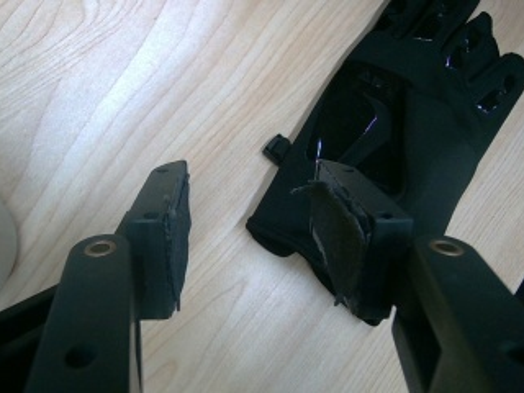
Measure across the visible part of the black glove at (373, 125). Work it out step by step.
Physical size ≈ 9.1 cm
Opposite edges: (327, 86), (458, 198)
Size in the image = √((458 - 327)² + (198 - 86)²) = 172 px
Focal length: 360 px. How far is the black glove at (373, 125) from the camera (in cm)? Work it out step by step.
Depth = focal length · physical size / size in the image = 360 · 9.1 / 172 = 19.0 cm
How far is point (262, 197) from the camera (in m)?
0.18
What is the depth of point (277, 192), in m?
0.17
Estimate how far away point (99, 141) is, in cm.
17.3
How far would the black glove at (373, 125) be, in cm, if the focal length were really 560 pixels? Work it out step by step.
Depth = focal length · physical size / size in the image = 560 · 9.1 / 172 = 29.6 cm
